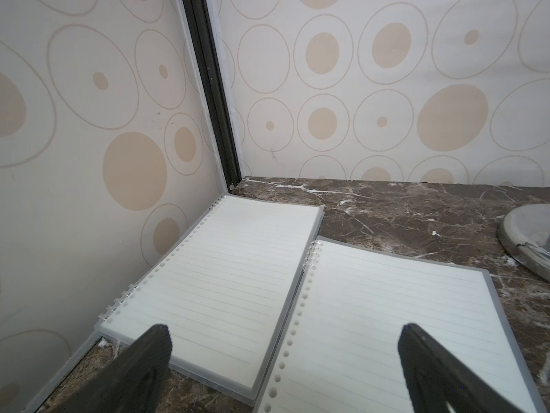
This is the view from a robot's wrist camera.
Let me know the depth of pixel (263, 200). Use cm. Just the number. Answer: 41.7
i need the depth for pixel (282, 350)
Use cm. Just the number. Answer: 20.0
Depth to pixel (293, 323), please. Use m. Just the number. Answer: 0.219
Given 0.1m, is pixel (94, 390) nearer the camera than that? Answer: Yes.
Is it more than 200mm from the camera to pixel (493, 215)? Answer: Yes.
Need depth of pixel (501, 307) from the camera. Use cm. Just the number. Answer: 20.6
